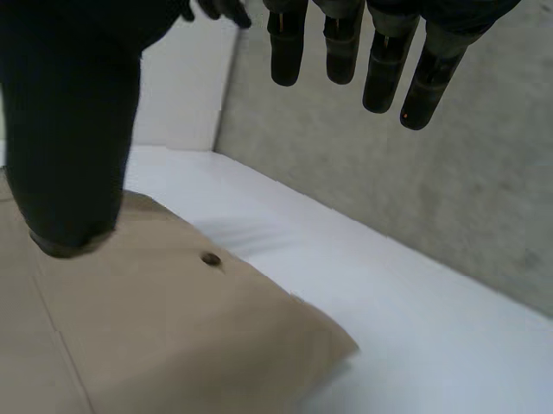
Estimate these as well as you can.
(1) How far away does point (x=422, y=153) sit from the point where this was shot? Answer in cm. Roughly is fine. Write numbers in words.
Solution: Sixty-three centimetres.
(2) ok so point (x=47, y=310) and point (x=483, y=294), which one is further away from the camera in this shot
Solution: Point (x=483, y=294).
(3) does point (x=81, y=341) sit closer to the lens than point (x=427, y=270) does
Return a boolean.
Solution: True
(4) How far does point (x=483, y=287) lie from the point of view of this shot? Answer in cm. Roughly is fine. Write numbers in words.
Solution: Fifty-seven centimetres.
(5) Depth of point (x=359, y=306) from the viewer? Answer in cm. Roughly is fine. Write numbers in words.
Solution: Forty centimetres.
